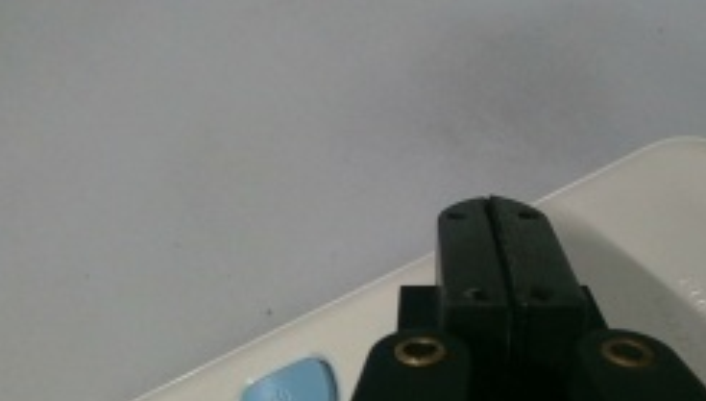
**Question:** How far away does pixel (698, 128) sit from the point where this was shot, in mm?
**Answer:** 135 millimetres

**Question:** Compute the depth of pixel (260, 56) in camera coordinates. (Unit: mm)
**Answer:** 210 millimetres

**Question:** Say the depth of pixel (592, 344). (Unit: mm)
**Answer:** 68 millimetres

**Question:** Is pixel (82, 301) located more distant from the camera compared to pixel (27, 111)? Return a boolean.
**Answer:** False

